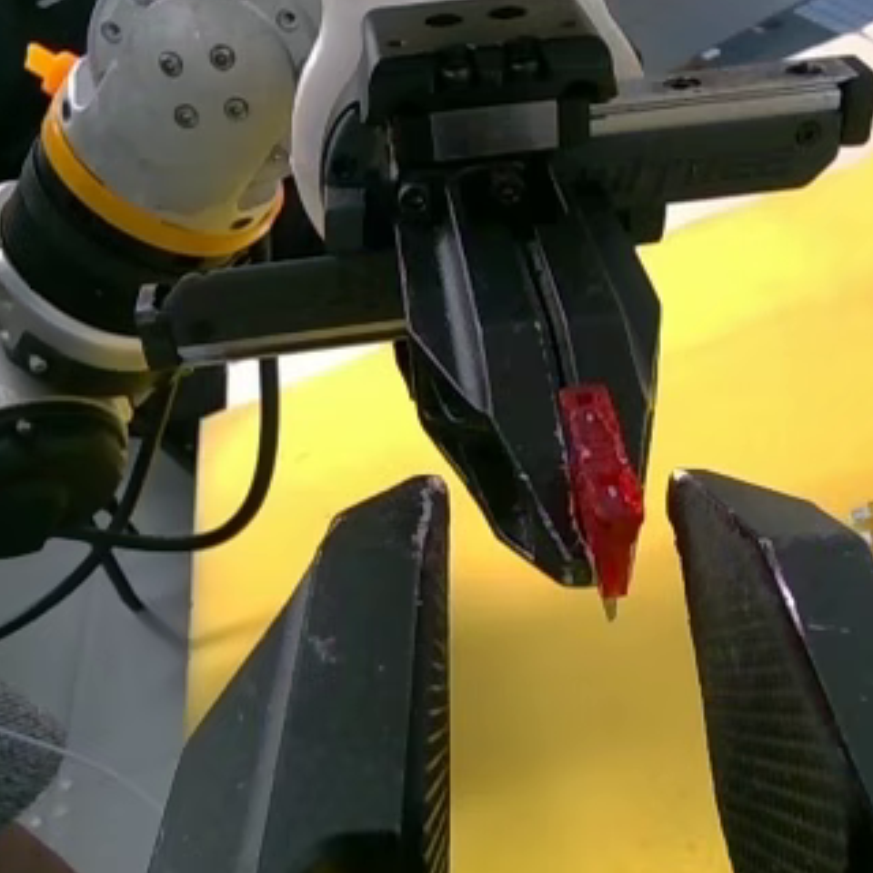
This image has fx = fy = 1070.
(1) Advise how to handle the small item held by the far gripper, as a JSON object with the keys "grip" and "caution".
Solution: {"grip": "close gently on the sides of its body", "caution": "avoid bending the thin tip at its lower end"}
(2) Checking: how far is the red fuse at x=598, y=486 from my camera right now?
Solution: Around 11cm
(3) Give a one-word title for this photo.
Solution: Handover
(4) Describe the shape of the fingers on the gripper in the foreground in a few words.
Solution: Long, tapering wedges with narrowed tips
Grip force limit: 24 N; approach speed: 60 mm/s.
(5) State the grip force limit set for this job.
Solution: 24 N
